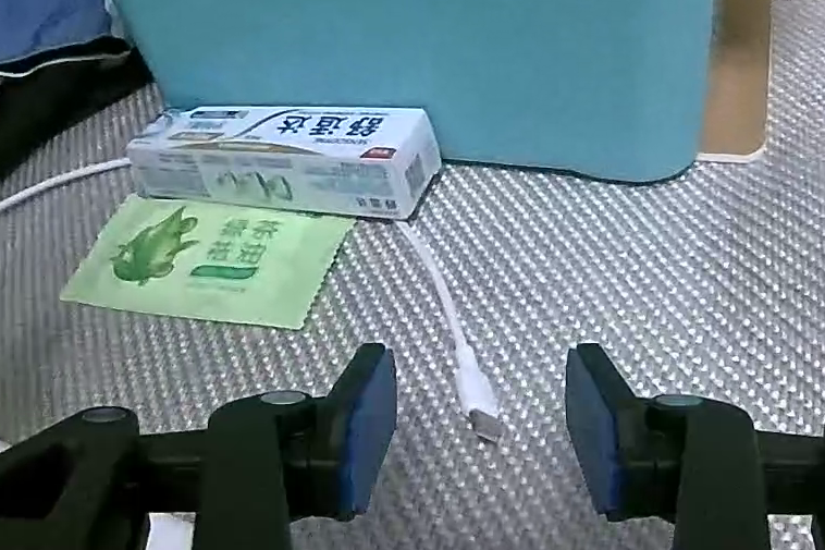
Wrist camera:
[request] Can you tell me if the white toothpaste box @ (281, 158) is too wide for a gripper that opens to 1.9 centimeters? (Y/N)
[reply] Y
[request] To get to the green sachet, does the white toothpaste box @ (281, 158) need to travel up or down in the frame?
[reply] down
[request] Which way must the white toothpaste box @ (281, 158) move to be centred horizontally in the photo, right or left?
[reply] right
